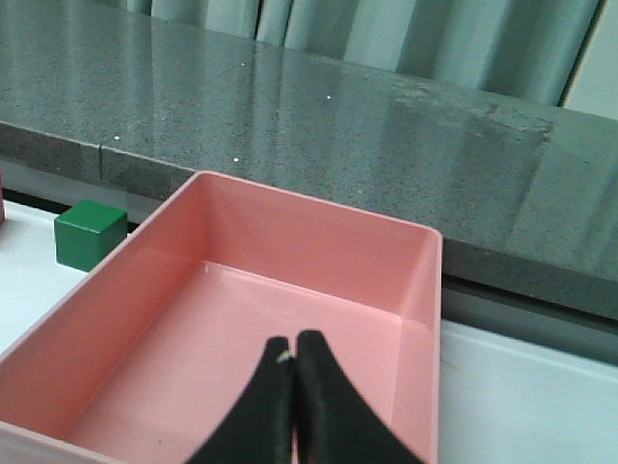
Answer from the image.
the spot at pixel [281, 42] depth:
1093 mm
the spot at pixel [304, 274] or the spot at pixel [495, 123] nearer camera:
the spot at pixel [304, 274]
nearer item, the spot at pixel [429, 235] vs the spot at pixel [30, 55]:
the spot at pixel [429, 235]
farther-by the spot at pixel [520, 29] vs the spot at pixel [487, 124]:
157 mm
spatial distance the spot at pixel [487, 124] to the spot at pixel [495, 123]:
22 mm
